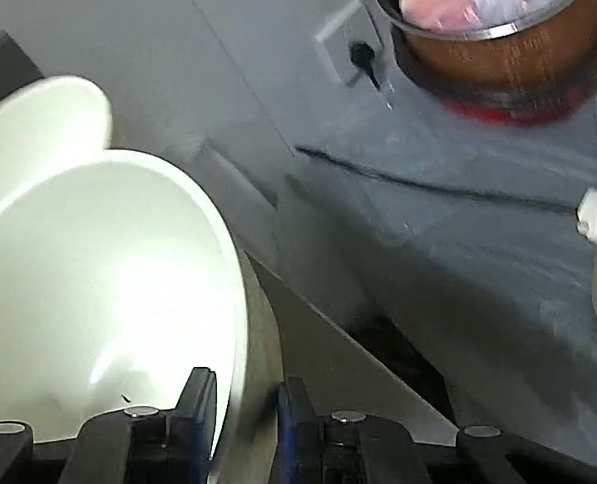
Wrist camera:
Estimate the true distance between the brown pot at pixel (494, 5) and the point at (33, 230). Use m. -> Roughly 0.454 m.
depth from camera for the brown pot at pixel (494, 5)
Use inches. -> Roughly 19.7 in.
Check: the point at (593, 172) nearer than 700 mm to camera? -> Yes.
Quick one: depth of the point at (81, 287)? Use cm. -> Approximately 20.6 cm.
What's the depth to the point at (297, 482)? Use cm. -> Depth: 9.8 cm.
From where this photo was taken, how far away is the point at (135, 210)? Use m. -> I'd say 0.189 m.
